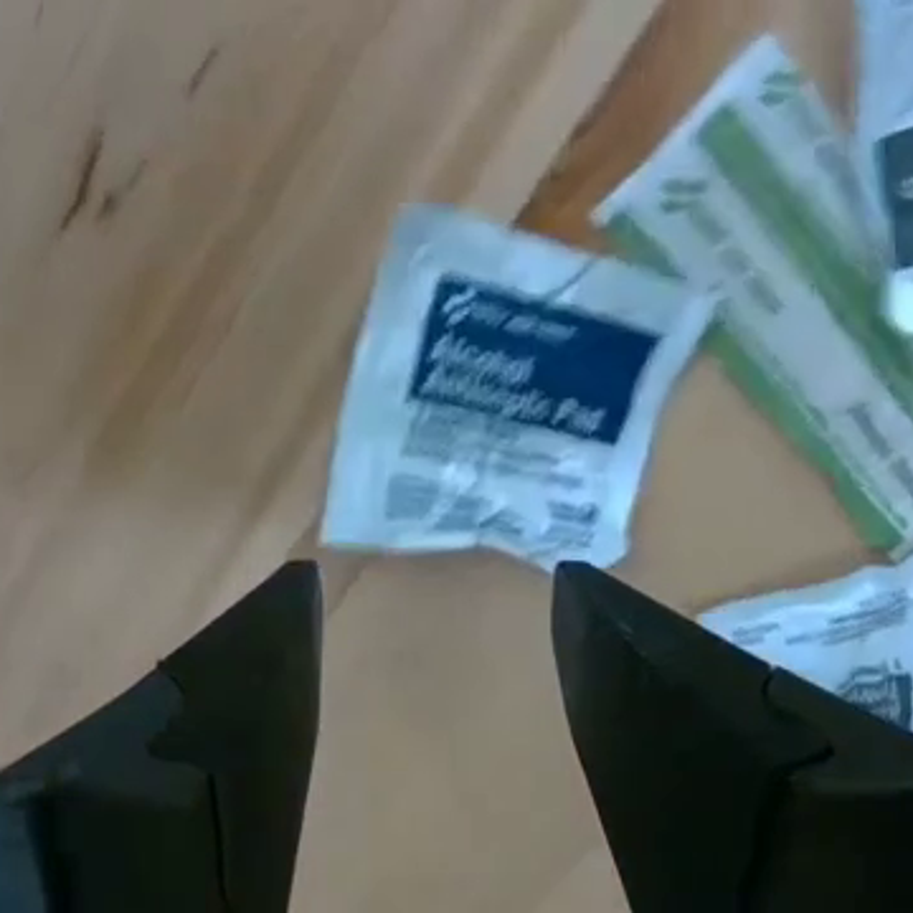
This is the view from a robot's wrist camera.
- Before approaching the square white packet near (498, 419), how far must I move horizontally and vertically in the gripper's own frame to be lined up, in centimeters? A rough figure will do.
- right: 1 centimeter, up: 2 centimeters
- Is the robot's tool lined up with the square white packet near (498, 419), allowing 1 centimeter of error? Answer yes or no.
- no
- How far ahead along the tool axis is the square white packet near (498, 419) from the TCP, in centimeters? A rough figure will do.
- 2 centimeters
